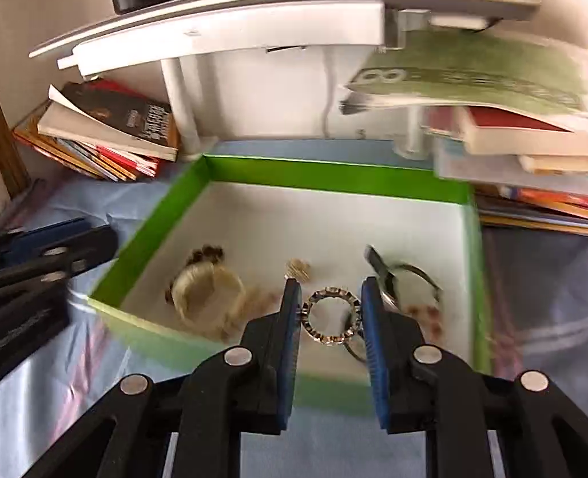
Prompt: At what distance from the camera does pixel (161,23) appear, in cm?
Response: 19.7 cm.

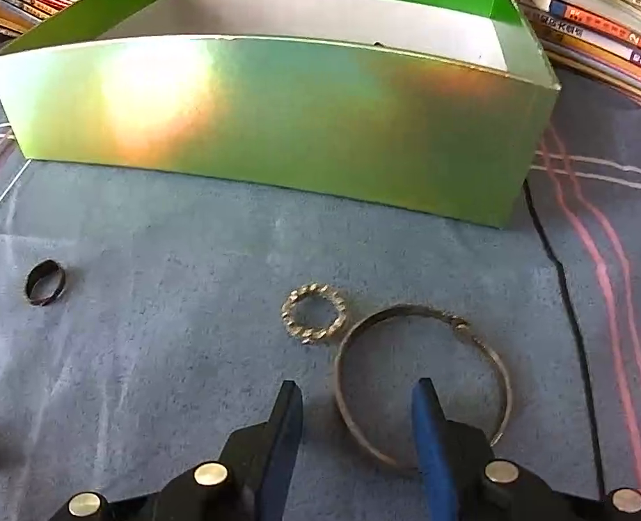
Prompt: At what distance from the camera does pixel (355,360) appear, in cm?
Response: 14.0 cm.

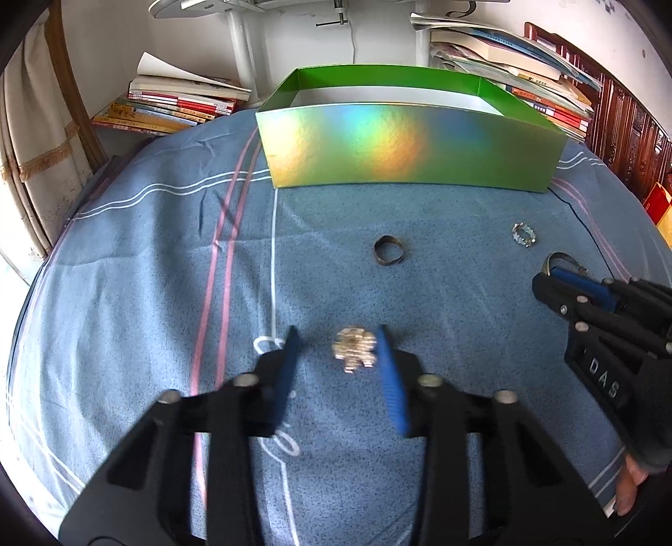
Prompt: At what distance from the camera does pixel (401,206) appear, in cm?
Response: 19.2 cm.

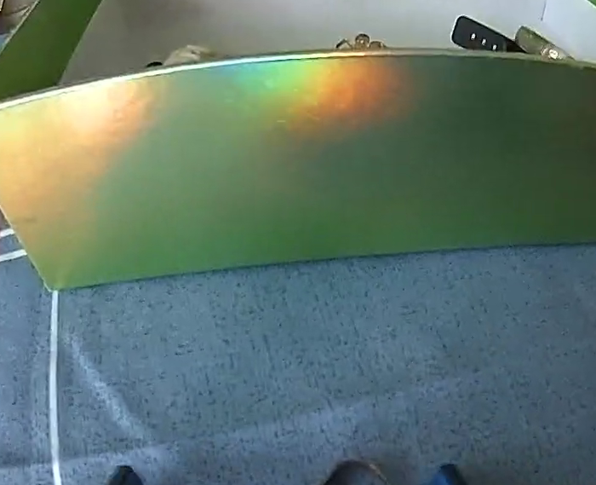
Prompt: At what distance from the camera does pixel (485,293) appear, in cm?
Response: 15.9 cm.

